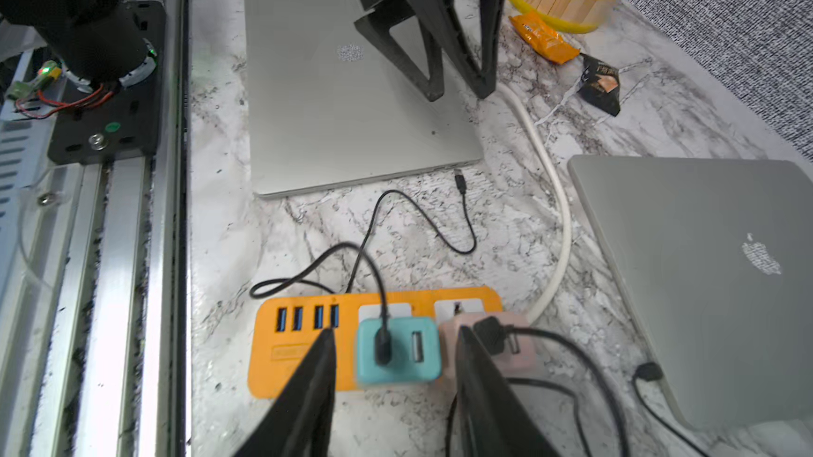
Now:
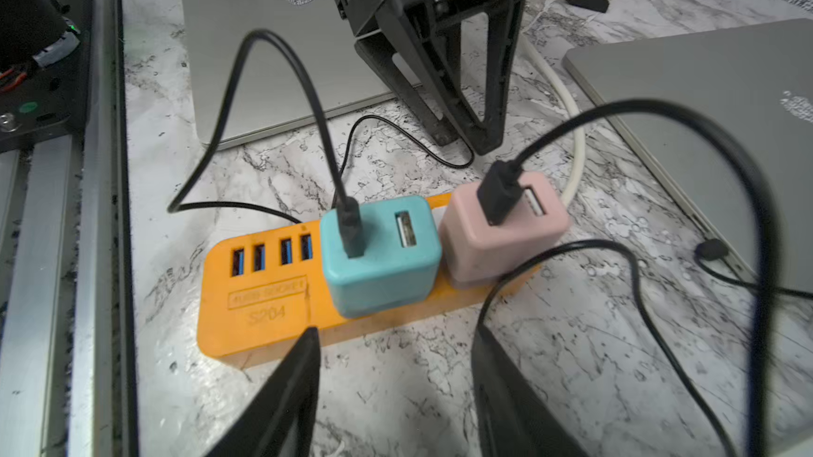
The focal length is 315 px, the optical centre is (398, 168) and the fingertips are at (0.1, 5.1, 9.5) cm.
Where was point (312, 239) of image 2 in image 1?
[339, 310]
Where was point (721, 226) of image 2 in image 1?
[660, 355]
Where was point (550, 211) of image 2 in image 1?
[523, 351]
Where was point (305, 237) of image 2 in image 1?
[334, 307]
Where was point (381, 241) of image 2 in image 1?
[400, 355]
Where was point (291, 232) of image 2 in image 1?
[324, 301]
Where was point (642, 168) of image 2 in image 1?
[612, 283]
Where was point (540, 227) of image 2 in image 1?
[513, 364]
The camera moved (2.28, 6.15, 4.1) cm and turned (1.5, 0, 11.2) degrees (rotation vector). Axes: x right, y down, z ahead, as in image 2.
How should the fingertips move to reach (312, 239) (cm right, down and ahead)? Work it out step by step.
In image 1: (339, 310)
Lens distortion: small, but non-square pixels can throw off triangulation
Depth by eye ≈ 15.5 cm
Right of the camera ≈ -4.2 cm
Down from the camera ≈ 3.3 cm
Offset = (right, down, depth) - fingertips = (-4.2, 3.3, 15.5) - (0.1, 5.1, 9.5) = (-4.3, -1.8, 6.0) cm
Between the fingers? no
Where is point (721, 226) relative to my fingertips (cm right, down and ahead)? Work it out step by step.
In image 1: (660, 355)
Lens distortion: small, but non-square pixels can throw off triangulation
Depth by eye ≈ 19.3 cm
Right of the camera ≈ 19.9 cm
Down from the camera ≈ 3.4 cm
Offset = (right, down, depth) - fingertips = (19.9, 3.4, 19.3) - (0.1, 5.1, 9.5) = (19.8, -1.7, 9.8) cm
Between the fingers? no
